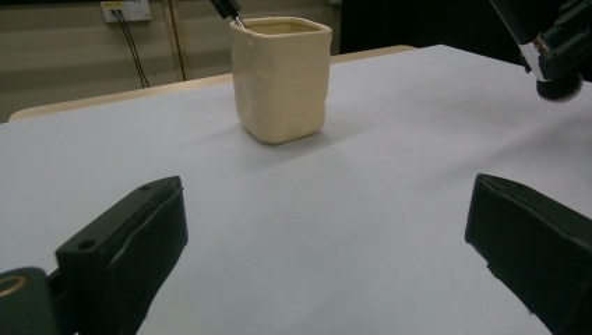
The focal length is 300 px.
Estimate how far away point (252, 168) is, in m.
0.284
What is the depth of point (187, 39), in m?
1.392
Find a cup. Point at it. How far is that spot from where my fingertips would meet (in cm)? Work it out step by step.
Where the fingertips would meet: pixel (322, 187), depth: about 11.4 cm
Cup: pixel (282, 45), depth: about 25.4 cm
Forward = object depth - fingertip depth = 25.4 - 11.4 = 14.0 cm
Right of the fingertips: about -2.1 cm
Down from the fingertips: about -11.0 cm
Straight-line distance = sqrt(forward^2 + right^2 + down^2) = sqrt(14.0^2 + (-2.1)^2 + (-11.0)^2) = 17.9 cm
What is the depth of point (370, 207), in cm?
24.4
